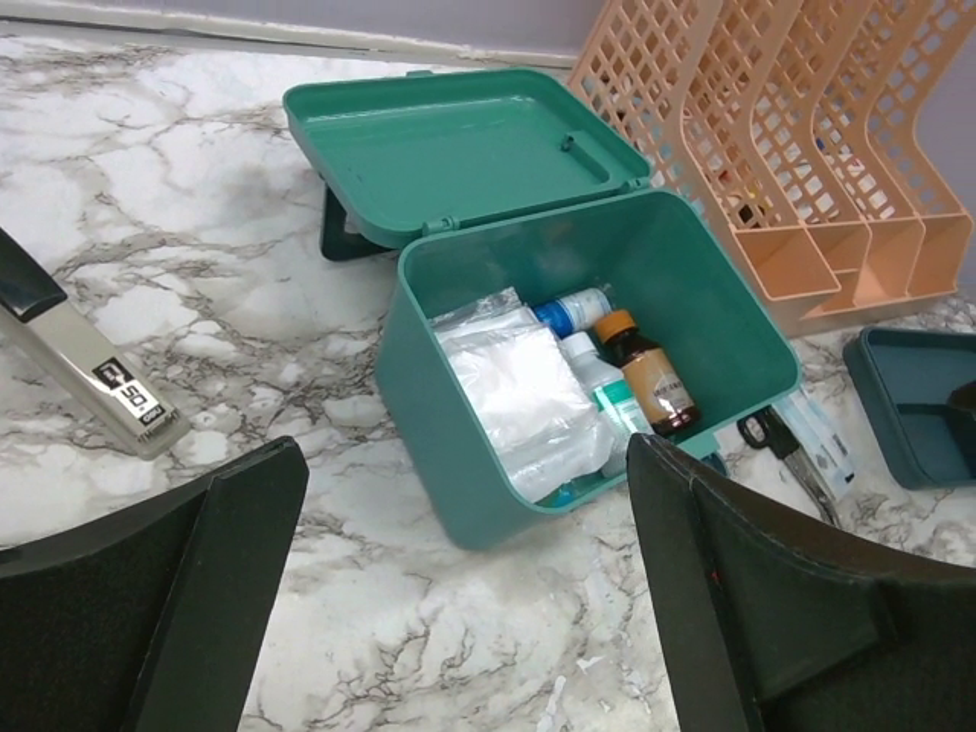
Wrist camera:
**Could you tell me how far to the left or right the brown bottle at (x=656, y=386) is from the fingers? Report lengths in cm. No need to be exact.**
right 12 centimeters

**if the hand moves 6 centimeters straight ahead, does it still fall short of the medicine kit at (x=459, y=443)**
yes

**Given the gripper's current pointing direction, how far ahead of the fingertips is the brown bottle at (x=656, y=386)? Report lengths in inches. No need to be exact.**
roughly 7 inches

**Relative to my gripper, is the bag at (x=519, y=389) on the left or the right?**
right

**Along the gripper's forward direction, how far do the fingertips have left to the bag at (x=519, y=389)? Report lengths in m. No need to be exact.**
roughly 0.13 meters

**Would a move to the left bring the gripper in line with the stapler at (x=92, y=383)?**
yes

